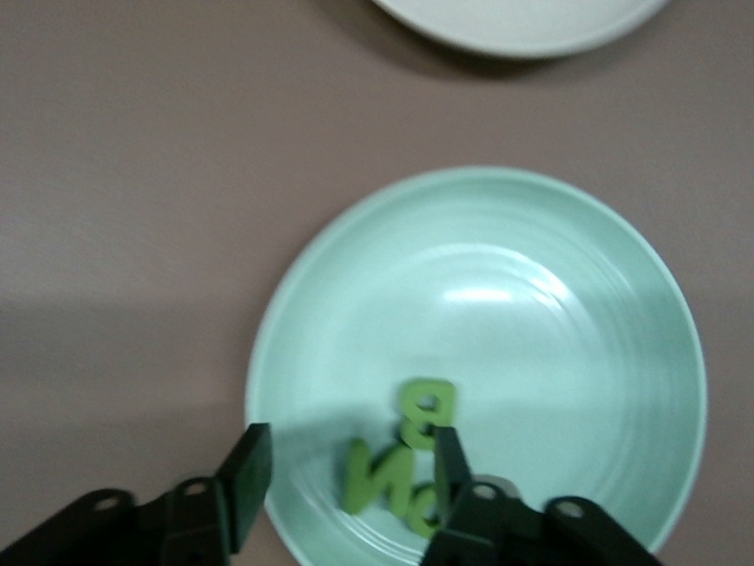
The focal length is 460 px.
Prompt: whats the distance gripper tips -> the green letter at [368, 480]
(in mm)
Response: Approx. 33 mm

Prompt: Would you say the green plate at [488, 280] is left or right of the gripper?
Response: Right

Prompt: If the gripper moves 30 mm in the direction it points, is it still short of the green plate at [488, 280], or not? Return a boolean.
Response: True

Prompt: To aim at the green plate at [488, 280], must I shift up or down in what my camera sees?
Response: Up

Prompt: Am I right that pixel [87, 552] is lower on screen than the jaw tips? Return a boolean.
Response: True

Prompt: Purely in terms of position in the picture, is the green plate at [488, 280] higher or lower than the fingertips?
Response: Higher

